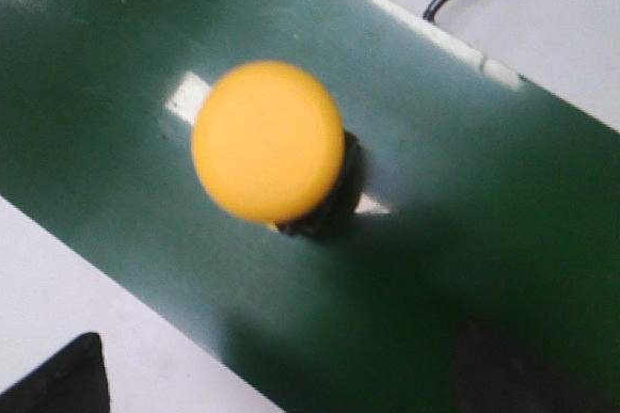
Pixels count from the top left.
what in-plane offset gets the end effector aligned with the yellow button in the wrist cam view Left 4 mm and up 49 mm
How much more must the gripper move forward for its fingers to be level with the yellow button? 18 mm
